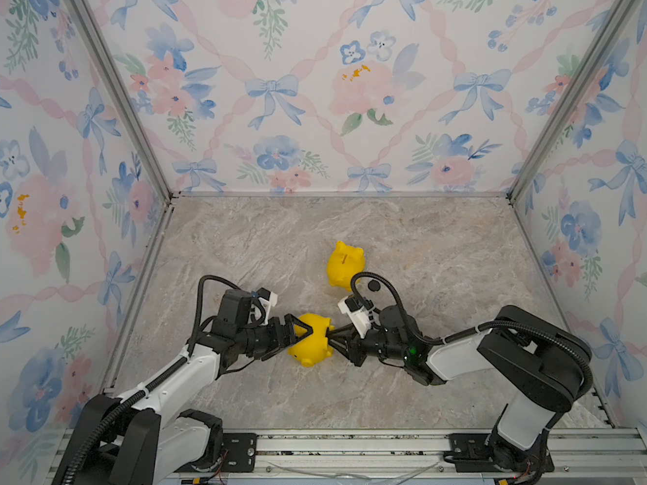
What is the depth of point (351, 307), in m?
0.80
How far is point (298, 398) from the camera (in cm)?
83.2
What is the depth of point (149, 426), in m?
0.42
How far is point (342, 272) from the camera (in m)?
0.95
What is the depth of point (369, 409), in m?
0.82
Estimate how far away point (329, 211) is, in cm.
119.3
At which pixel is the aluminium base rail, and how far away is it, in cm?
(328, 460), 75.2 cm
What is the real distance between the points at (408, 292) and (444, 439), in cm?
35.7
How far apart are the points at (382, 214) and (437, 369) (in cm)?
60.8
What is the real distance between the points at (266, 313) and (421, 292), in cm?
45.2
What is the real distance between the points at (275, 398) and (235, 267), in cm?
38.1
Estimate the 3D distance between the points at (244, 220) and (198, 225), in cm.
14.4
